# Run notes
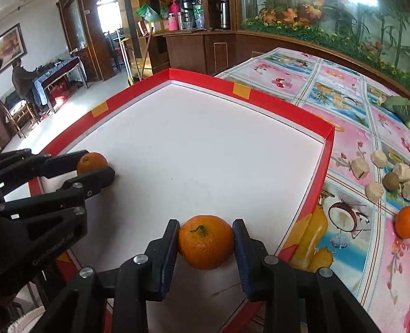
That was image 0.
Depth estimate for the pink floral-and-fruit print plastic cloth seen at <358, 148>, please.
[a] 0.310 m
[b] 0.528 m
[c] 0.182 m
[c]
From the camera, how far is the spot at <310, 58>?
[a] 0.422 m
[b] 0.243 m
[a]
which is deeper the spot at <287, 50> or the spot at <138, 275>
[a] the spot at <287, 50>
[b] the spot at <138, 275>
[a]
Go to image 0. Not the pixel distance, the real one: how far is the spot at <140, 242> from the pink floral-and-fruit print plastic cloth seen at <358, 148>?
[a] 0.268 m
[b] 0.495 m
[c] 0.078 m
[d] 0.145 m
[a]
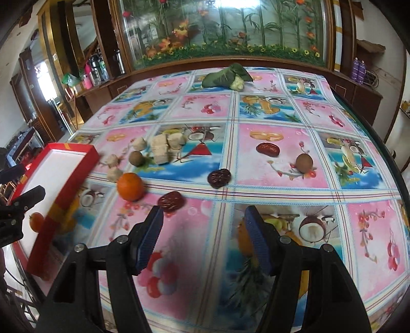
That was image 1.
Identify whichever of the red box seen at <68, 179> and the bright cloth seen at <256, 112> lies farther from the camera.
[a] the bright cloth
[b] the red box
[a]
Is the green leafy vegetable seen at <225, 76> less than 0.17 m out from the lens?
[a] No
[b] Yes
[a]
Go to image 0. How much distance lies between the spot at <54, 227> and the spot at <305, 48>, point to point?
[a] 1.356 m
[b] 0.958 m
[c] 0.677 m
[a]
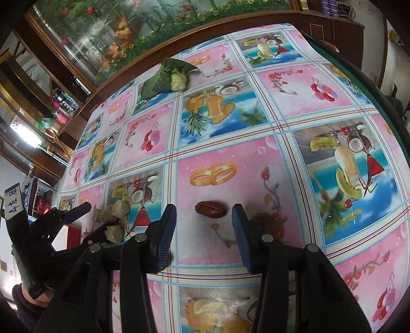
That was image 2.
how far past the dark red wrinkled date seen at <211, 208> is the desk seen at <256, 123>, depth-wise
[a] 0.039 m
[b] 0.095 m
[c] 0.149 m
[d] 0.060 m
[a]
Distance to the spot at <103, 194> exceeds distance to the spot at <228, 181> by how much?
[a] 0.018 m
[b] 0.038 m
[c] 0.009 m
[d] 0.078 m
[d]
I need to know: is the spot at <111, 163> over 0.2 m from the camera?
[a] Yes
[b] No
[a]
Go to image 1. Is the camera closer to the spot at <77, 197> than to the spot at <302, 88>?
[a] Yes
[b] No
[a]
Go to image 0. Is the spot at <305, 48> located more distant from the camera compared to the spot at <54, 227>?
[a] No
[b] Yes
[b]
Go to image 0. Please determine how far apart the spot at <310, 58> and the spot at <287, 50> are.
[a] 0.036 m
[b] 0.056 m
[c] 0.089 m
[c]
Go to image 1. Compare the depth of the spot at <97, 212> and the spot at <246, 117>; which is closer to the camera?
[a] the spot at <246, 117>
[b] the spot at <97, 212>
[b]
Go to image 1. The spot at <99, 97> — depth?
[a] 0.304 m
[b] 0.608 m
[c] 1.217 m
[c]
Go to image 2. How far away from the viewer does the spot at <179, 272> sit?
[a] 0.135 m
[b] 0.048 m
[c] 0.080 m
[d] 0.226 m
[a]
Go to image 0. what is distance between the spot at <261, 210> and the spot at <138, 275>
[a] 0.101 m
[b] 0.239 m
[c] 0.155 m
[a]
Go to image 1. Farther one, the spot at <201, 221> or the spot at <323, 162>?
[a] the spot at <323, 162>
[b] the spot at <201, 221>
[a]
